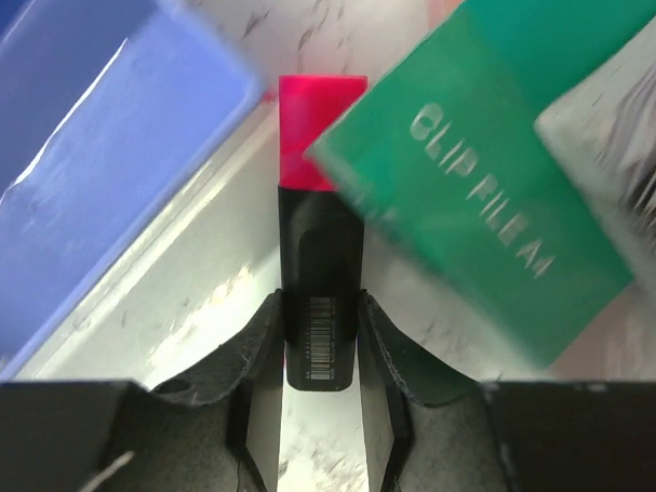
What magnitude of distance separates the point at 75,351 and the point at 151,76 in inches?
4.07

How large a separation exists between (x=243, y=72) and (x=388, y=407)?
0.106m

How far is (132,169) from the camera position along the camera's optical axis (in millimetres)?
136

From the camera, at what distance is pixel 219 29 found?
0.419ft

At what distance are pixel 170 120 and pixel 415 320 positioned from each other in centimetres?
10.8

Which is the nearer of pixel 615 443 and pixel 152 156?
pixel 615 443

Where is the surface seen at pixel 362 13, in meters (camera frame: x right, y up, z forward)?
(0.011, 0.070, 0.128)

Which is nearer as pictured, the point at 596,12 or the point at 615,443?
the point at 615,443

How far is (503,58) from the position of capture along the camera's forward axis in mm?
87

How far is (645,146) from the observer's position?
79 millimetres

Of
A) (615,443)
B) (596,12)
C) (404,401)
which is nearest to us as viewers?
(615,443)

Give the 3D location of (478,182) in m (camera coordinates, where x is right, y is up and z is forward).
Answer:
(0.034, 0.015, 0.096)

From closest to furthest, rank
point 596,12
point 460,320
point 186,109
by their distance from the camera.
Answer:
point 596,12 → point 186,109 → point 460,320

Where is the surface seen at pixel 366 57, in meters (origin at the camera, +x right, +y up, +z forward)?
(0.012, 0.058, 0.131)

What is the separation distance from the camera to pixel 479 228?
0.327ft

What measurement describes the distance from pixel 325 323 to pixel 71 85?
108 millimetres

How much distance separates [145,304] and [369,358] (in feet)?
0.298

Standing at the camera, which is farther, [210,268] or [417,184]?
[210,268]

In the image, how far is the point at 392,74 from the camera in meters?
0.088

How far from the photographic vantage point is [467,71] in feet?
0.288

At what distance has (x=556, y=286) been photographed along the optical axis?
0.105m

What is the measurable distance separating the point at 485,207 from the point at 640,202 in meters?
0.029

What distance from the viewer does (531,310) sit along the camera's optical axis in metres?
0.107
